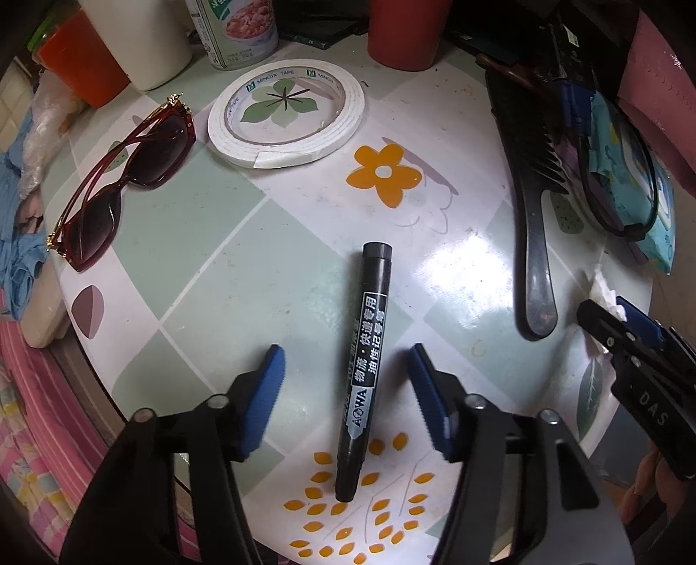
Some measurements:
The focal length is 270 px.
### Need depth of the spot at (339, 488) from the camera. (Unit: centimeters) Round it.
10 cm

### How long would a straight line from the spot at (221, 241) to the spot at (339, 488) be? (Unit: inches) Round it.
6 in

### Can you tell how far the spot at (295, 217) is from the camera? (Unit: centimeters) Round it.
14 cm

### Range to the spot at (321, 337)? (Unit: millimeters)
127 mm

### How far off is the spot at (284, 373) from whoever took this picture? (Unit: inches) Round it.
5 in

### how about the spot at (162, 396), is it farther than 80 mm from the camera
yes

